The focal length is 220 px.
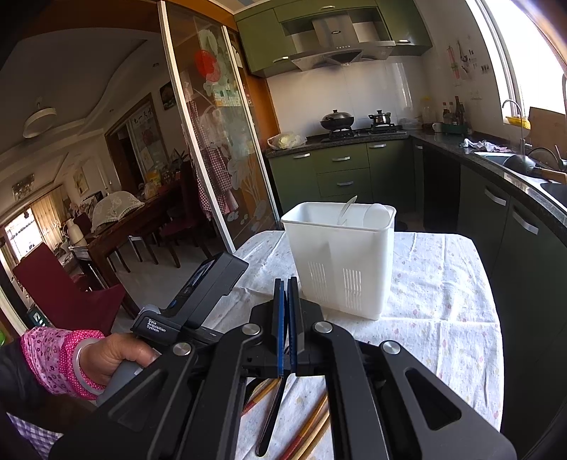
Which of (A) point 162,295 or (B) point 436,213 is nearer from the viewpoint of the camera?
(B) point 436,213

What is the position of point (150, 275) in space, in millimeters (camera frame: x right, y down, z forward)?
(-1480, 469, 2110)

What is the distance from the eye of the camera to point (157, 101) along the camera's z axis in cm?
242.6

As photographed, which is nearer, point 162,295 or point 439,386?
point 439,386

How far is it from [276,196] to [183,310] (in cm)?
200.2

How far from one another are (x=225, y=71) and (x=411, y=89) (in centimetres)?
182.5

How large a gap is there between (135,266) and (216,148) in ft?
7.024

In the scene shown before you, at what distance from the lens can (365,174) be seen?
172.5cm

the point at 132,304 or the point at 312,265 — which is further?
the point at 132,304

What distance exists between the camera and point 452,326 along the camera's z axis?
219mm

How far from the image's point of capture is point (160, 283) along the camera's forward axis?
1.929 meters

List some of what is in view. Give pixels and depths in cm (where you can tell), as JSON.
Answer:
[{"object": "fork handle", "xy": [271, 418], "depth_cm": 19.3}, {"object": "glass door", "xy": [213, 149]}, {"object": "sink", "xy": [498, 158]}, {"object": "holder", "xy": [340, 262], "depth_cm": 26.6}]

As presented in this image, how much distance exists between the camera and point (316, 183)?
1.904 metres

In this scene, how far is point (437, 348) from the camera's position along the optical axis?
0.675 feet

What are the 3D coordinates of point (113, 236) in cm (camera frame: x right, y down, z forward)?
(-135.5, 1.9, 138.6)

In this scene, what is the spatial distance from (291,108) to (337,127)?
0.654 m

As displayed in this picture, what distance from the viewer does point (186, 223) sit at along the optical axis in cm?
190.6

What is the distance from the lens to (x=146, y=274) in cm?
215.8
